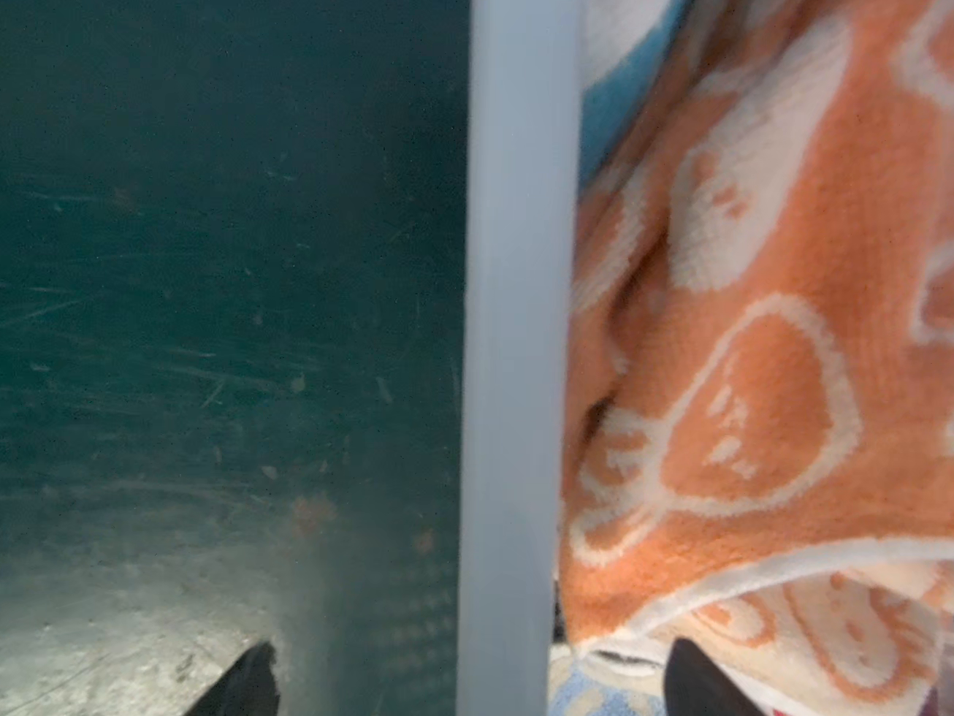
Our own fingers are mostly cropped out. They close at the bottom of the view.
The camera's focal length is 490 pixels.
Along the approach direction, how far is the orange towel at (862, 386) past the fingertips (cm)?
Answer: It's 1.8 cm.
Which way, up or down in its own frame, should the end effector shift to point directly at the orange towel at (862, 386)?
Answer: Move the gripper up.
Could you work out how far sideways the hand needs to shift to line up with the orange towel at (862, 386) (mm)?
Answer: Looks like 74 mm to the right.
